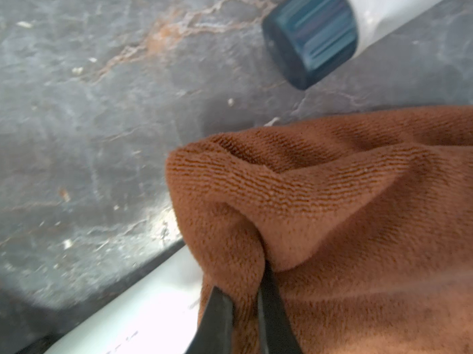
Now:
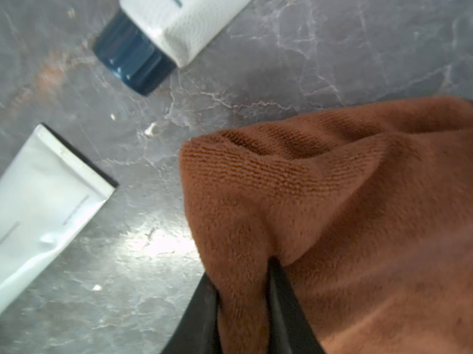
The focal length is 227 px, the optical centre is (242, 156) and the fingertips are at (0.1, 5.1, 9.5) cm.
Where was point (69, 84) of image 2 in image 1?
[186, 52]
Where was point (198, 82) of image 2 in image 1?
[339, 80]
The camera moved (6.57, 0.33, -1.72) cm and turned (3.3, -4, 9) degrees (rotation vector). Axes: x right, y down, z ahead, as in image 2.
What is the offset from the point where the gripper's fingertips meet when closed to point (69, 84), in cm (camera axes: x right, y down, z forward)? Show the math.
Same point in image 1: (186, 52)
Lens distortion: small
Corrected for the turn = (186, 52) rotated by (-3.3, 4, -9) degrees = (190, 77)
Disparity in x = 190 − 69 = 121 px
Pixels from centre = 190 − 242 = -52 px
Depth = (focal length × move right − pixels from centre × move ahead) / disparity = (227 × 6.57 − (-52) × (-1.72)) / 121 = (1491.39 − 89.44) / 121 = 1401.95 / 121 = 11.6 cm
Right of the camera ≈ -8.8 cm
Down from the camera ≈ -3.4 cm
Offset = (right, down, depth) − fingertips = (-8.8, -3.4, 11.6) − (0.1, 5.1, 9.5) = (-8.9, -8.5, 2.1) cm
Between the fingers? no
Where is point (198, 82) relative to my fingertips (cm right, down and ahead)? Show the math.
Same point in image 1: (339, 80)
Lens distortion: small
Corrected for the turn = (339, 80) rotated by (-3.3, 4, -9) degrees = (344, 77)
Disparity in x = 344 − 198 = 146 px
Pixels from centre = 344 − 242 = 102 px
Depth = (focal length × move right − pixels from centre × move ahead) / disparity = (227 × 6.57 − 102 × (-1.72)) / 146 = (1491.39 − (-175.44)) / 146 = 1666.83 / 146 = 11.4 cm
Right of the camera ≈ -2.2 cm
Down from the camera ≈ -3.5 cm
Offset = (right, down, depth) − fingertips = (-2.2, -3.5, 11.4) − (0.1, 5.1, 9.5) = (-2.3, -8.6, 1.9) cm
Between the fingers? no
